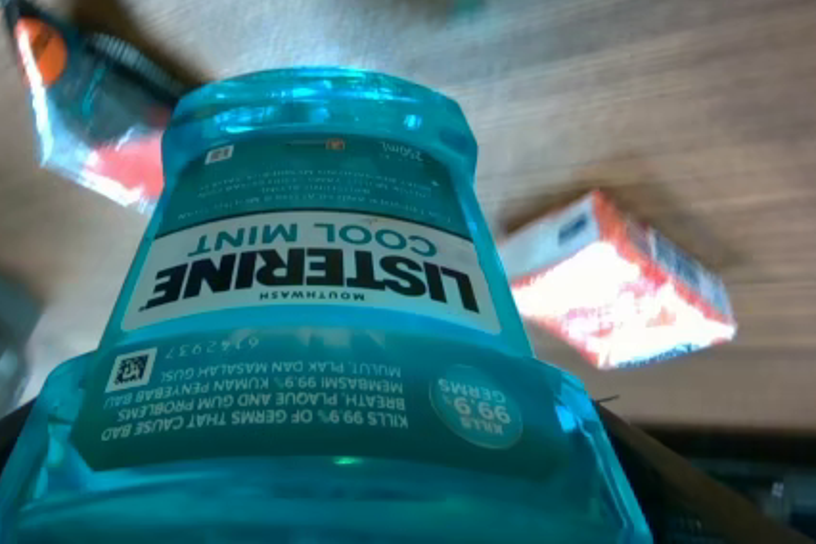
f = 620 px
Reading the objects left to right like words in a sentence, does the blue mouthwash bottle at pixel (313, 399) come before or after the small square code at pixel (135, 362)? -> after
If the photo were cut along a vertical line running between the small square code at pixel (135, 362) and the orange-and-white plastic packet at pixel (615, 292), which piece would hold the small square code at pixel (135, 362), the left or right one? -> left
Using a heat-style depth colormap where near is light and far is dark, would the blue mouthwash bottle at pixel (313, 399) or the orange-and-white plastic packet at pixel (615, 292) be the darker patch? Answer the blue mouthwash bottle at pixel (313, 399) or the orange-and-white plastic packet at pixel (615, 292). -> the orange-and-white plastic packet
A box must be placed so both the orange-and-white plastic packet at pixel (615, 292) and the blue mouthwash bottle at pixel (313, 399) are to its right in the image. Which one should it sit just beside, the orange-and-white plastic packet at pixel (615, 292) or the blue mouthwash bottle at pixel (313, 399)? -> the blue mouthwash bottle
Cutting a taut straight cable from the camera to each object, which object, the blue mouthwash bottle at pixel (313, 399) or the orange-and-white plastic packet at pixel (615, 292), gets the shorter cable? -> the blue mouthwash bottle
